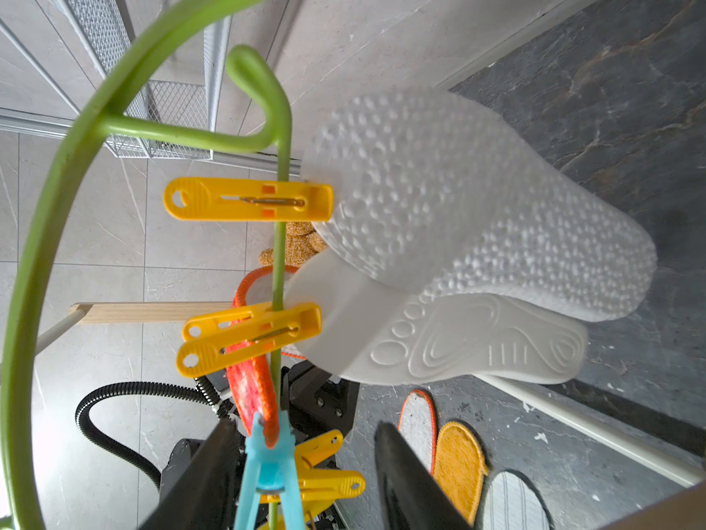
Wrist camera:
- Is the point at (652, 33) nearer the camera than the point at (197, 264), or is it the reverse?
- the point at (652, 33)
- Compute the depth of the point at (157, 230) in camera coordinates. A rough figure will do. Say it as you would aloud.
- sixty-eight centimetres
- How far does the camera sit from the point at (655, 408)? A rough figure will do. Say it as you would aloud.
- twenty-four centimetres
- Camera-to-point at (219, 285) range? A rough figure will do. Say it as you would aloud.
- seventy-six centimetres
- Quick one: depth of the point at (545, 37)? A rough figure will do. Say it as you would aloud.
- thirty-one centimetres
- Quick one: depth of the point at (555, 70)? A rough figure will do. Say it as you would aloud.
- thirty centimetres
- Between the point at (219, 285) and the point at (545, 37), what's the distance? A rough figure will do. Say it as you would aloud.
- seventy-five centimetres
